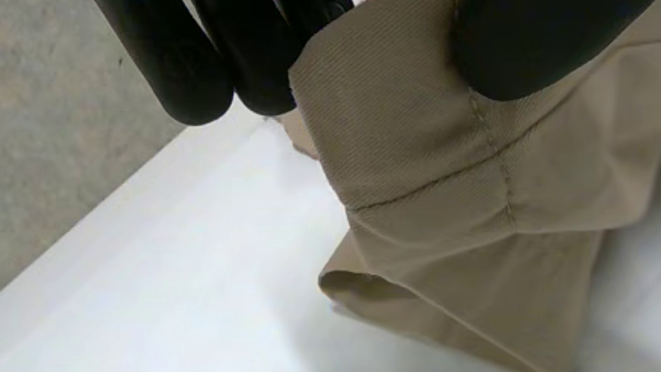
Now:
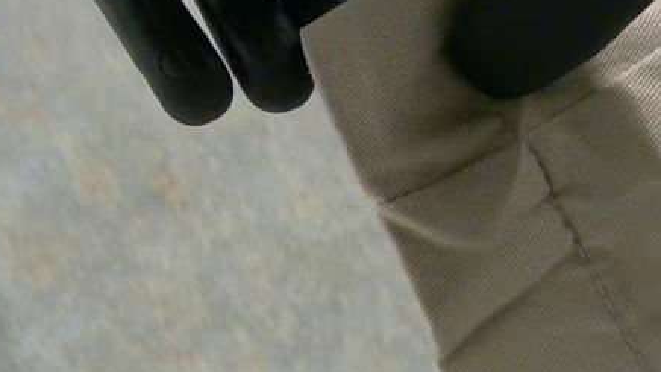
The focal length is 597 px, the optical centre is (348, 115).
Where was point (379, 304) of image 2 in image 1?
out of view
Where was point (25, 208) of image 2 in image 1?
out of view
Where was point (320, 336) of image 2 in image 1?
out of view
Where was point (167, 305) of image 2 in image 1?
out of view
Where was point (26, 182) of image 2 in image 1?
out of view
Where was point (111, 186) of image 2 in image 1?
out of view
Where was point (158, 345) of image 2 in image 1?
out of view
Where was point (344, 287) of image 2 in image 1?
out of view
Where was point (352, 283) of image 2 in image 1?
out of view
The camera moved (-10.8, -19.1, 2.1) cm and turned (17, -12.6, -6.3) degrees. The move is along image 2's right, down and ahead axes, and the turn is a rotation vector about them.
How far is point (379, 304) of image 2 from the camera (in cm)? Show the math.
In image 1: out of view, so can't triangulate
Estimated depth ≈ 64.4 cm
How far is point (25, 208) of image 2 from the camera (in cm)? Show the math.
In image 1: out of view, so can't triangulate
Estimated depth ≈ 57.1 cm
